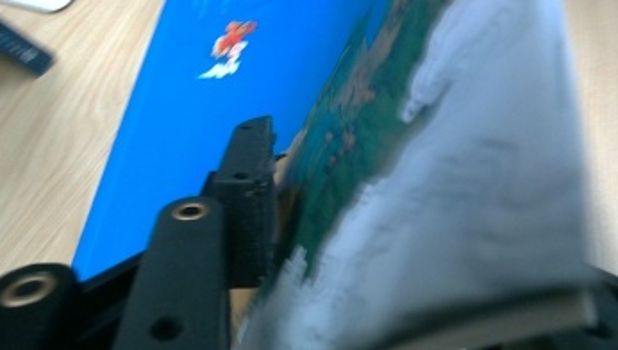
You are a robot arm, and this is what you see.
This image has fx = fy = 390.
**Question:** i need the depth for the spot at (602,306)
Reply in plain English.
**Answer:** Depth: 0.055 m.

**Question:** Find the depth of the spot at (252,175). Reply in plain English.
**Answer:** Somewhere near 0.080 m.

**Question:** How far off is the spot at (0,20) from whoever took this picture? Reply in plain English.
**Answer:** Roughly 0.186 m from the viewpoint.

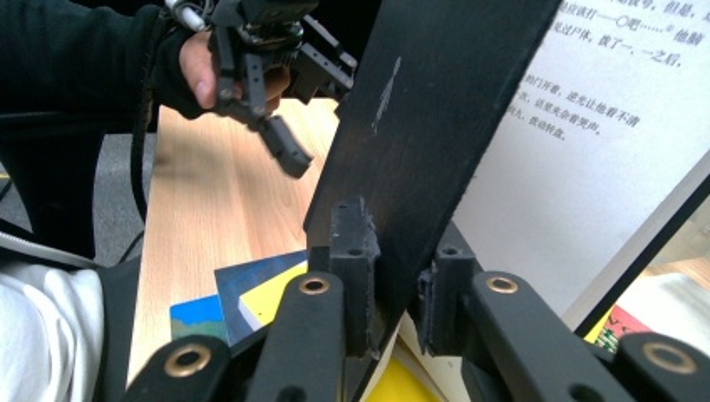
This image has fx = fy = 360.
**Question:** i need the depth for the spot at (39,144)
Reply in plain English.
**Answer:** Depth: 0.389 m.

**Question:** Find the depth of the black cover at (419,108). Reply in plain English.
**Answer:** Somewhere near 0.091 m.

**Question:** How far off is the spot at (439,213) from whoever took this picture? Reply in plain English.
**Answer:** Roughly 0.071 m from the viewpoint.

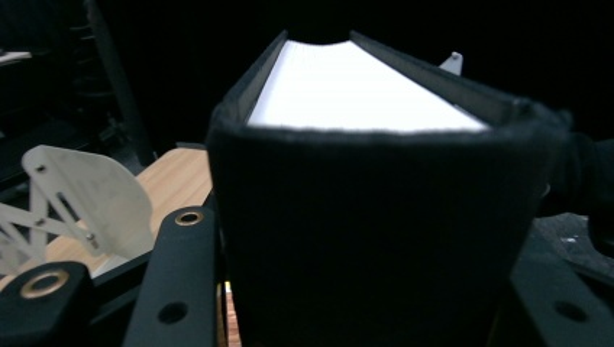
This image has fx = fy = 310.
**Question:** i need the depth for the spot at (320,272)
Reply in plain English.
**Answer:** Depth: 0.055 m.

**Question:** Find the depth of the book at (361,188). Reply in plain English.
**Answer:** Somewhere near 0.047 m.

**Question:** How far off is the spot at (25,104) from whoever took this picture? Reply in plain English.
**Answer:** Roughly 1.145 m from the viewpoint.

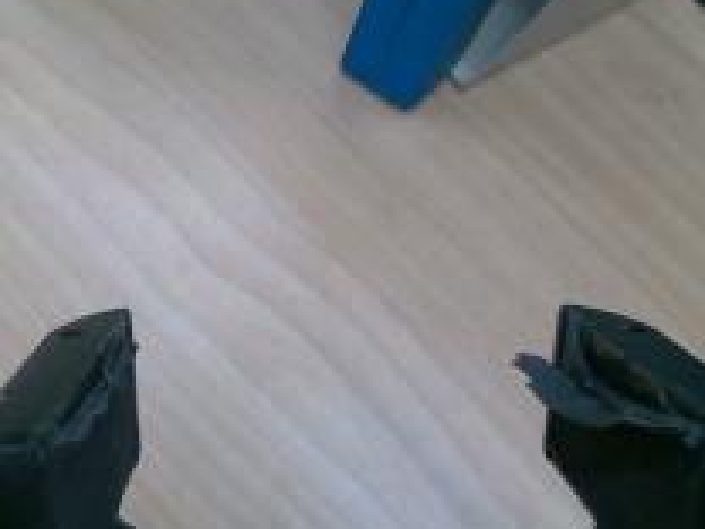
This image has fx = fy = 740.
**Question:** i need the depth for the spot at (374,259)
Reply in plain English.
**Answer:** Depth: 0.211 m.

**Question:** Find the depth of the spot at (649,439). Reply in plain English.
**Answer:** Somewhere near 0.079 m.

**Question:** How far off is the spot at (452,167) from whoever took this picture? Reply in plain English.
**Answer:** Roughly 0.241 m from the viewpoint.

